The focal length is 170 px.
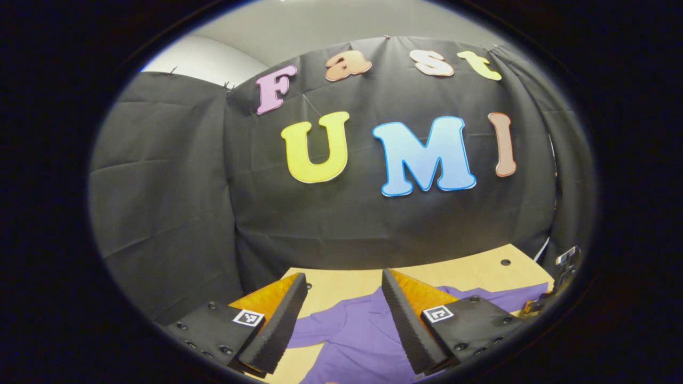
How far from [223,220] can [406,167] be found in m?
1.19

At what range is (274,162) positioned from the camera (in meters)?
0.88

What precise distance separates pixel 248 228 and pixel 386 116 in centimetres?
105.0

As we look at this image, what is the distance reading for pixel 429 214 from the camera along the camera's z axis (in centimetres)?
64.8

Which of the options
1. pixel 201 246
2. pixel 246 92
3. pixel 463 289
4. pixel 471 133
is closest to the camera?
pixel 463 289

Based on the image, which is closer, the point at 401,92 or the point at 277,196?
the point at 401,92

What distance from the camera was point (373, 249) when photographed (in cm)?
73.1

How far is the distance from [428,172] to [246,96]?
4.380ft

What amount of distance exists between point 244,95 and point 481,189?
1659 millimetres

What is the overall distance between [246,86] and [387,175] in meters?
1.31

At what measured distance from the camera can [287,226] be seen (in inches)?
33.49

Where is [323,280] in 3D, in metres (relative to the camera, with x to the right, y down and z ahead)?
(-0.080, 0.444, 0.699)

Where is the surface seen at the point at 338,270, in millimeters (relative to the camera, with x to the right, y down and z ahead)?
(-9, 421, 785)

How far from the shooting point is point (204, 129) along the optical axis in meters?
0.85

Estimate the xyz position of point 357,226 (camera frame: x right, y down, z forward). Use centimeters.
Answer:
(7.5, 15.4, 73.9)

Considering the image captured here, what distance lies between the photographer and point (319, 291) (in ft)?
2.03

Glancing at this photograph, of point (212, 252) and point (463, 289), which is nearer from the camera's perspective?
point (463, 289)

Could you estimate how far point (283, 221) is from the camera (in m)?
0.86

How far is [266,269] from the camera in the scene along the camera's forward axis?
1.00 m

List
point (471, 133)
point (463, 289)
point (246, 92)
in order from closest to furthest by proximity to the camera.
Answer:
point (463, 289), point (471, 133), point (246, 92)

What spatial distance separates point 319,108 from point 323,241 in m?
0.77

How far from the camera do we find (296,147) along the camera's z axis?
2.648 feet

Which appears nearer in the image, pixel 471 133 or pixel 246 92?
pixel 471 133
